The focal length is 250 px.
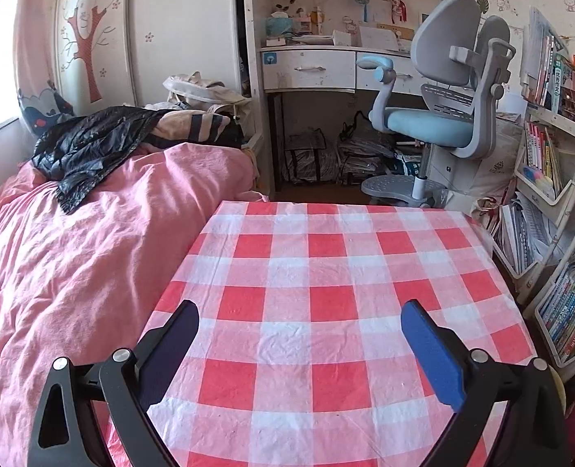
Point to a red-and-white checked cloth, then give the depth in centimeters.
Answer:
(333, 277), 33.2 centimeters

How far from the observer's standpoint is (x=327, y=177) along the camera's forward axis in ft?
4.739

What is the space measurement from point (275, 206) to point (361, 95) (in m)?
1.348

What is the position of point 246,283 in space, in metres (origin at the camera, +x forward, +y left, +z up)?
(0.331, 0.055, -0.067)

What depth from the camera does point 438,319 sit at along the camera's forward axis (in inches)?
10.12

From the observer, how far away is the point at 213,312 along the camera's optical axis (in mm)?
293

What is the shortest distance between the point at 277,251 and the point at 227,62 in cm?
95.6

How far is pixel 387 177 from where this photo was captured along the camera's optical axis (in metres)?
1.137

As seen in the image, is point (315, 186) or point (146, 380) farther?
point (315, 186)

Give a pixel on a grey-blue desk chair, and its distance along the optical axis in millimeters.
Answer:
(443, 101), 563 millimeters

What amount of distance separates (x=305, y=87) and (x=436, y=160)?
0.744m

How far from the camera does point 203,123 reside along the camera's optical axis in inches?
25.98

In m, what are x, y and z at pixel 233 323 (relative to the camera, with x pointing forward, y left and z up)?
(0.281, 0.064, -0.106)

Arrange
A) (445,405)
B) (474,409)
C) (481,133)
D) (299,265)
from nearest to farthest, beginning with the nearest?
(474,409)
(445,405)
(299,265)
(481,133)

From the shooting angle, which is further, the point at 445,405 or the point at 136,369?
the point at 445,405

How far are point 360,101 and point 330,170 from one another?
21.03 inches

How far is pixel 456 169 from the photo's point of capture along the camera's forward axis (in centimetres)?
90.5

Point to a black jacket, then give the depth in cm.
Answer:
[91, 146], 55.9 cm

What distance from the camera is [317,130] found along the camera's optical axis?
5.171 ft

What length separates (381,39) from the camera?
43.52 inches
